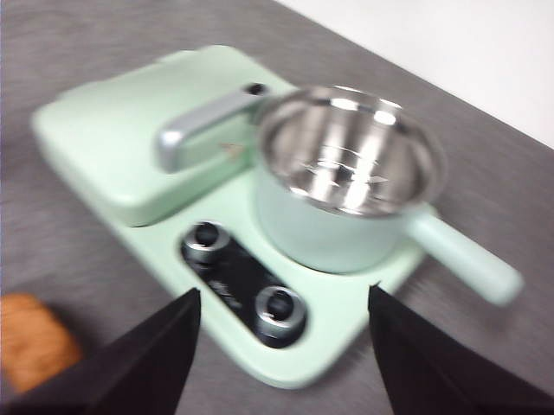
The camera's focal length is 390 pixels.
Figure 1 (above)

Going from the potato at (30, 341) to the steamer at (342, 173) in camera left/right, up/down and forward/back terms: 0.245m to the right, 0.133m up and 0.101m forward.
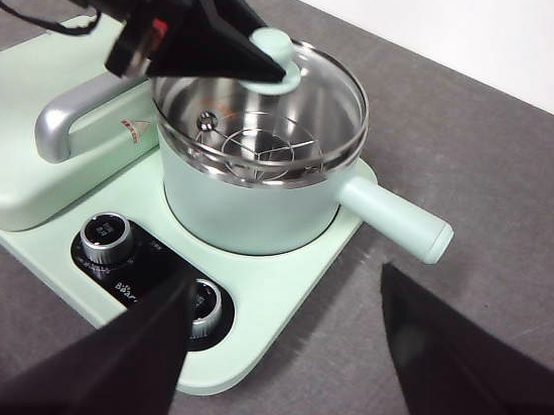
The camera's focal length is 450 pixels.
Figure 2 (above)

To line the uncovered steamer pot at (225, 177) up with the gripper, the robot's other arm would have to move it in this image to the right.
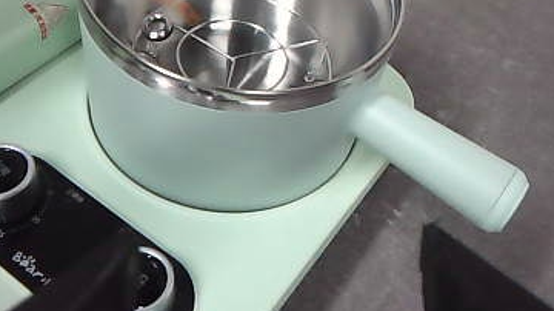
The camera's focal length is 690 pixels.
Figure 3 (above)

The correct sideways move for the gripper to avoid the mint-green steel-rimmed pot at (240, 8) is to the right.
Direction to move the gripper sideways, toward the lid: right.
